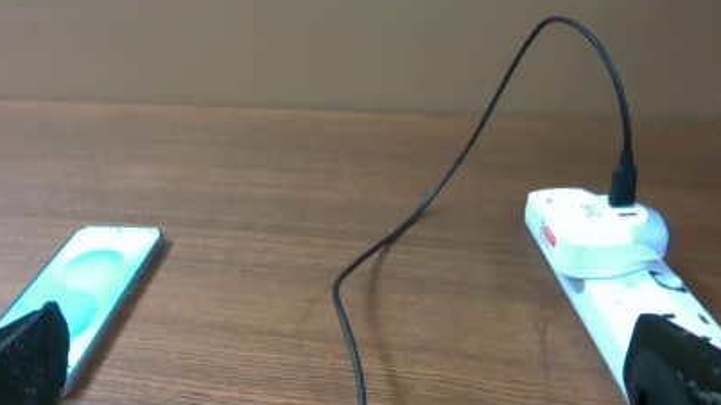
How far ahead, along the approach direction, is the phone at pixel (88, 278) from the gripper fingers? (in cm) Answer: 23.6 cm
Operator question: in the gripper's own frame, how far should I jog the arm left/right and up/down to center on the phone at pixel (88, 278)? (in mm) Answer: left by 174 mm, down by 180 mm
